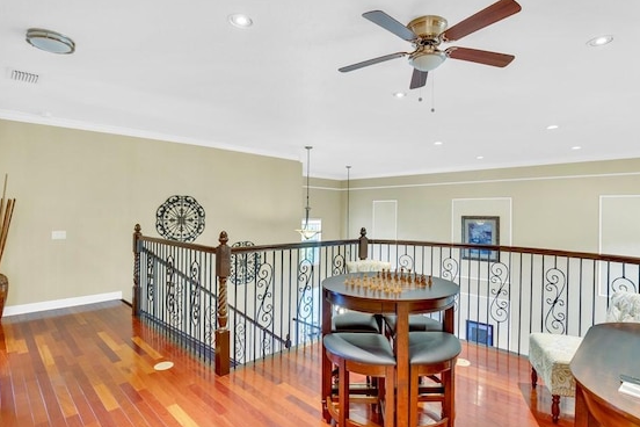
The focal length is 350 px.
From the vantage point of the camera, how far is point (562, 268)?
6.61m

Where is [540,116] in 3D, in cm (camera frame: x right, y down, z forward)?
(271, -119, 417)

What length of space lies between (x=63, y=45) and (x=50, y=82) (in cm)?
113

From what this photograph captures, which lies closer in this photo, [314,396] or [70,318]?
[314,396]

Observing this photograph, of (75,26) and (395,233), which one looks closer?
(75,26)

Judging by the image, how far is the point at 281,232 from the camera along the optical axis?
24.3 ft

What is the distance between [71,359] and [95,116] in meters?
3.02

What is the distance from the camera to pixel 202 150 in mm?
6079

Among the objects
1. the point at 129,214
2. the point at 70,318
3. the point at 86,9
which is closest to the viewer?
the point at 86,9

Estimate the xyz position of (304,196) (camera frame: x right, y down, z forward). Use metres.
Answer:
(-0.44, -0.49, 9.83)

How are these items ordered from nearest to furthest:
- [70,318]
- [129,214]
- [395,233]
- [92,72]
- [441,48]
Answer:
[441,48], [92,72], [70,318], [129,214], [395,233]

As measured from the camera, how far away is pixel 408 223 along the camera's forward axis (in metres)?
9.31

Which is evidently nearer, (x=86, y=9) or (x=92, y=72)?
(x=86, y=9)

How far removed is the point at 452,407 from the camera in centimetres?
212

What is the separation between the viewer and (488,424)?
2.34 meters

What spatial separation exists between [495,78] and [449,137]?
7.77ft

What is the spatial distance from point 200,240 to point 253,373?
359 centimetres

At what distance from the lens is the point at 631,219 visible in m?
6.12

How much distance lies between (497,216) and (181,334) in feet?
22.5

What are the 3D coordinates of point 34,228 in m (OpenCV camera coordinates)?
(-3.68, 0.18, 4.52)

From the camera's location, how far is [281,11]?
2.10 m

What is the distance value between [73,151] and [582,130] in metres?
7.11

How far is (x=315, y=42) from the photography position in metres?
2.47
